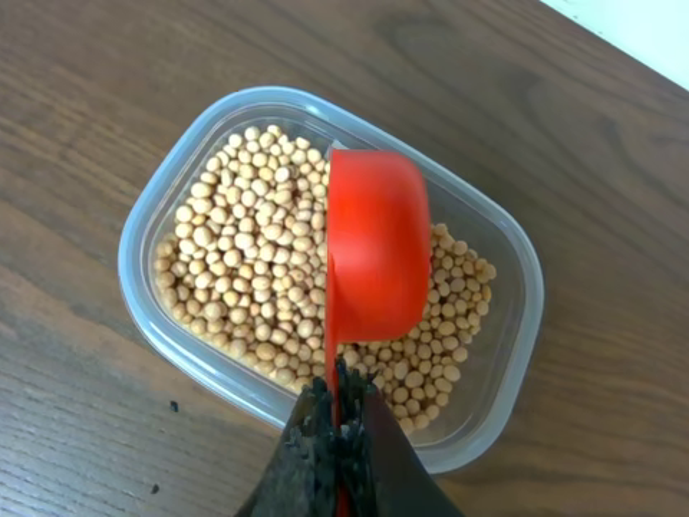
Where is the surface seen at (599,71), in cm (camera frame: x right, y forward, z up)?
(19.0, 35.3, 14.0)

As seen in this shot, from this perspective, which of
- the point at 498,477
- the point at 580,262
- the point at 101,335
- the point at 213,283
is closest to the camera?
the point at 213,283

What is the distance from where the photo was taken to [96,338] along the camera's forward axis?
0.700 ft

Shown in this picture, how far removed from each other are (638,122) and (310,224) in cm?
29.1

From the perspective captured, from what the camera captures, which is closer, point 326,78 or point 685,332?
point 326,78

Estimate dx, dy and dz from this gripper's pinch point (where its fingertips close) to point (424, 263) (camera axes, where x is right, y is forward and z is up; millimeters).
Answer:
(26, 38, 33)

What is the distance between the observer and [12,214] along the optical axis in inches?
8.44

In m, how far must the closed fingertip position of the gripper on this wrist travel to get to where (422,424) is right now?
0.110

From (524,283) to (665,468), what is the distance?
188 mm

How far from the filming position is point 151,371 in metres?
0.217

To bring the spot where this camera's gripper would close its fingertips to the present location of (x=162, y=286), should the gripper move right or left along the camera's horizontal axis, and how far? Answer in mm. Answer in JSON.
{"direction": "left", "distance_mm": 64}

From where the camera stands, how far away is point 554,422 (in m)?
0.274

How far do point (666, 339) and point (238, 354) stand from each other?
28.5cm

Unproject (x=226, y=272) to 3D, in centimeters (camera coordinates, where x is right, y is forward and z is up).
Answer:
(-4.7, 18.4, -0.5)

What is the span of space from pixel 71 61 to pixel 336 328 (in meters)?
0.219

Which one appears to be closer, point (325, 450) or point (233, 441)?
point (325, 450)

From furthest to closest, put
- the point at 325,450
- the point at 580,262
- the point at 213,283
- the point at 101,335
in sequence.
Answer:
the point at 580,262, the point at 101,335, the point at 213,283, the point at 325,450

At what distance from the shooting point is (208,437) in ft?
0.715

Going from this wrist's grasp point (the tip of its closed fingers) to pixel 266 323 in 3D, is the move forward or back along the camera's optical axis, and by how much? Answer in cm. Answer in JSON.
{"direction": "forward", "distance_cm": 9.6}

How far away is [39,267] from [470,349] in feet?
0.665

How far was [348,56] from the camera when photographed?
0.951 feet

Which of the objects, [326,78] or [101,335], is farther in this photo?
[326,78]

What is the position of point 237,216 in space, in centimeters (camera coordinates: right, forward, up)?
(-4.4, 18.7, 1.7)

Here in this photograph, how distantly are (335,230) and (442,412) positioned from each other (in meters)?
0.109

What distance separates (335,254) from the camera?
0.125 m

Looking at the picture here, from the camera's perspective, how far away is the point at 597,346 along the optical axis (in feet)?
0.969

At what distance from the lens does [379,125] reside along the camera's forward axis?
0.935 feet
